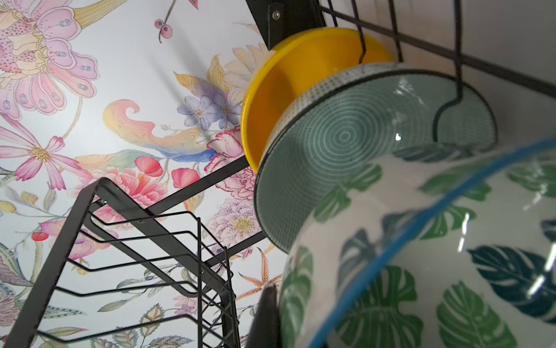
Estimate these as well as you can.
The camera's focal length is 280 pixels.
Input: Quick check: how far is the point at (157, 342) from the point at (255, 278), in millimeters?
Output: 250
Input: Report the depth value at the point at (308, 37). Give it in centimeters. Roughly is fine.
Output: 15
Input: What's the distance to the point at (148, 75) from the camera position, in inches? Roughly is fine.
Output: 12
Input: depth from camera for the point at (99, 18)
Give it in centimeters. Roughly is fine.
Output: 27
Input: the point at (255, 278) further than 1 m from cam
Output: no
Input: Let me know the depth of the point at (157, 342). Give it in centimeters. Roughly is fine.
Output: 64
